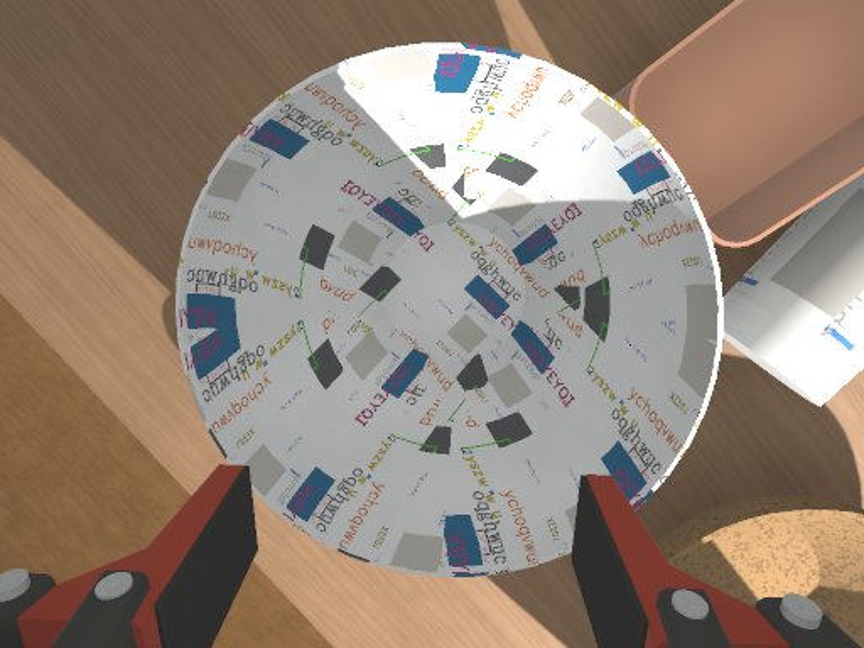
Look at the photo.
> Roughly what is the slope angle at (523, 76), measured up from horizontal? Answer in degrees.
77
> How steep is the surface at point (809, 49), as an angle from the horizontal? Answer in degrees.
0
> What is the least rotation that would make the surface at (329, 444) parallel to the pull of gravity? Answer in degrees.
28
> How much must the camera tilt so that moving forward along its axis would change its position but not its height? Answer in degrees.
75
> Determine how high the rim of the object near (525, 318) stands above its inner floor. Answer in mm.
88
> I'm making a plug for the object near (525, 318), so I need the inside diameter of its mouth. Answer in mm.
174
